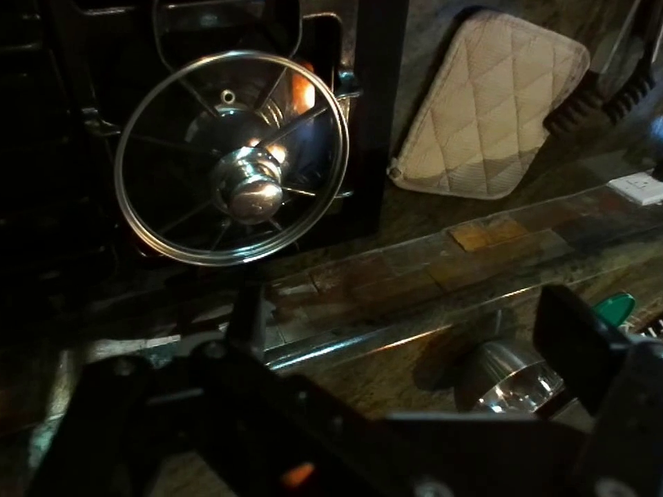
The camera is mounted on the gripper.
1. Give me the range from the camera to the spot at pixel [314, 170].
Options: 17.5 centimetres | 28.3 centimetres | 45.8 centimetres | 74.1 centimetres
45.8 centimetres
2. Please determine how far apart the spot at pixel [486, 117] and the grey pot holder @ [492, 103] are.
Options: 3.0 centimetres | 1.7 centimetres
1.7 centimetres
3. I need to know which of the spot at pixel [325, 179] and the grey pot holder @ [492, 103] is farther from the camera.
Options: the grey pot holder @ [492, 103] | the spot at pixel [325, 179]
the grey pot holder @ [492, 103]
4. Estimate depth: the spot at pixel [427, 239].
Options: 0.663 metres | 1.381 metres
0.663 metres
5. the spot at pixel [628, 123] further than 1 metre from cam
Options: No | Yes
No
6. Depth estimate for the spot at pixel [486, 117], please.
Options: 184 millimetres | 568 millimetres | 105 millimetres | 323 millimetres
568 millimetres
